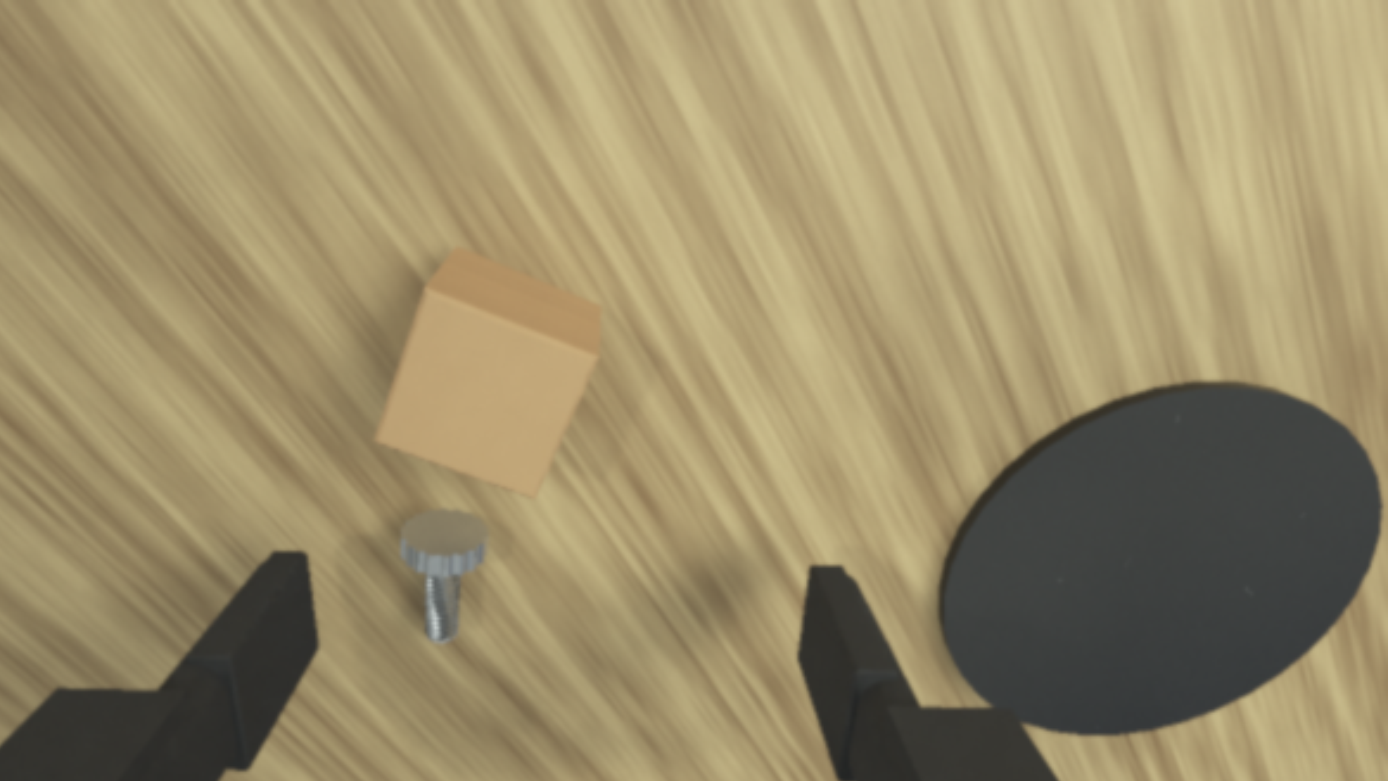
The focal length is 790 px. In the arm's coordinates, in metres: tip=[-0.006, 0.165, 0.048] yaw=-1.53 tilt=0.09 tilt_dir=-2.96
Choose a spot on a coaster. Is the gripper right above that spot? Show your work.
Coaster: at (1159, 559)
Where the gripper would land: (566, 542)
Error right in the picture: about 0.142 m
Error up in the picture: about 0.001 m
Picture right, in the arm's axes = (cos(yaw), sin(yaw)) = (cos(-1.53), sin(-1.53)) = (0.041, -0.999)
Picture up, in the arm's axes = (-sin(yaw), cos(yaw)) = (0.999, 0.041)
Move = error right * picture right + error up * picture up = 0.142 * (0.041, -0.999) + 0.001 * (0.999, 0.041) = (0.007, -0.142) m
Goal = tip + move = (-0.006, 0.165) + (0.007, -0.142) = (0.001, 0.023) m
Length of the move = sqrt(0.007^2 + (-0.142)^2) = 0.142 m
Lined up (within 0.02 m)? 0.142 >= 0.02, so no
